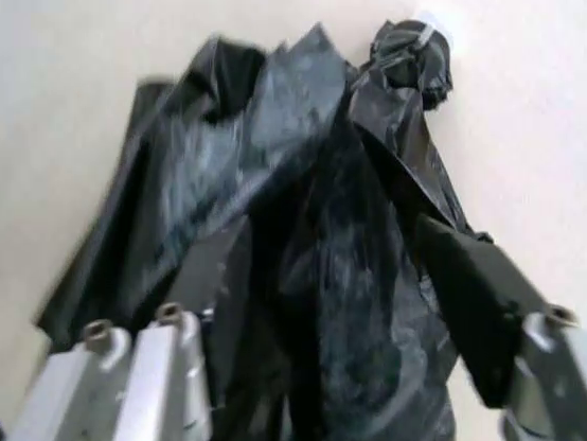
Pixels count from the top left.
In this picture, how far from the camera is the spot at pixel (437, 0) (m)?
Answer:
0.363 metres
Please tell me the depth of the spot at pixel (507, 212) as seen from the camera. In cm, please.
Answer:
34.1 centimetres
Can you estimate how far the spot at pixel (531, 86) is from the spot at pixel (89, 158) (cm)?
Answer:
49.3 centimetres
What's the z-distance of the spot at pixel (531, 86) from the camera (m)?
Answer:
0.344 metres
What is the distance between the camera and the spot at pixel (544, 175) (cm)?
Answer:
33.8 centimetres
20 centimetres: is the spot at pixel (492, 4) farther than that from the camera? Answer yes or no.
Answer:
Yes
